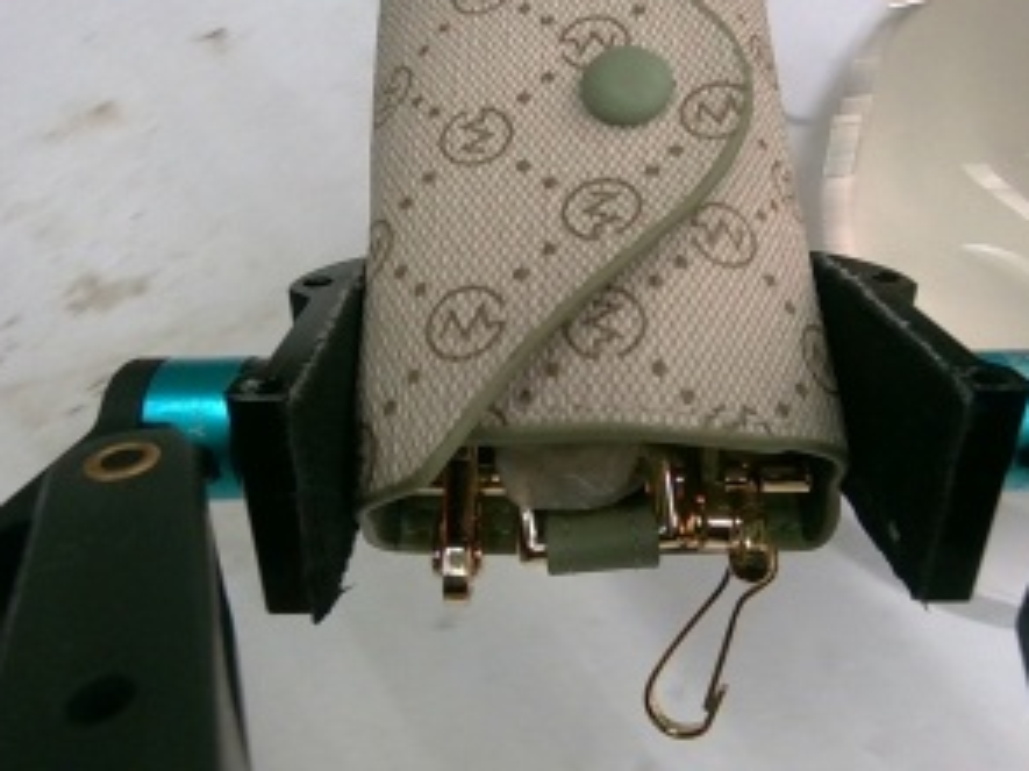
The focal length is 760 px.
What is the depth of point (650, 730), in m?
0.169
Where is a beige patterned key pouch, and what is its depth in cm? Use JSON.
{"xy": [591, 322], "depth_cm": 8.6}
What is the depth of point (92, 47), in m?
0.267
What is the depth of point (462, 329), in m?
0.086
